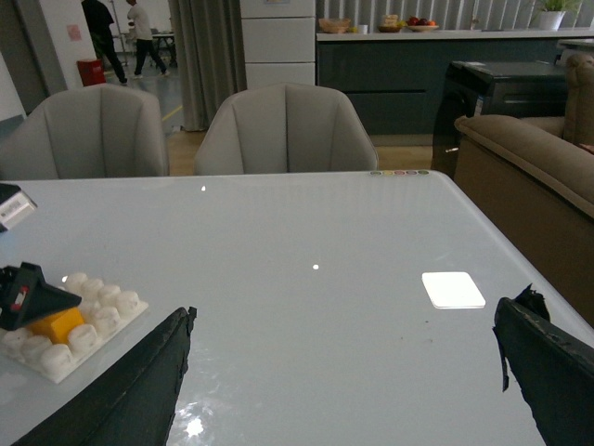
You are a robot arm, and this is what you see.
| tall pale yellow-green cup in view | no |
| the spot at pixel 506,324 depth estimate (centimeters) | 9.4 |
| spatial distance the spot at pixel 558,355 to the white rectangle seen at 453,289 (centimeters) | 46.7 |
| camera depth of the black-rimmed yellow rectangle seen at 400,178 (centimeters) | no black-rimmed yellow rectangle in this image |
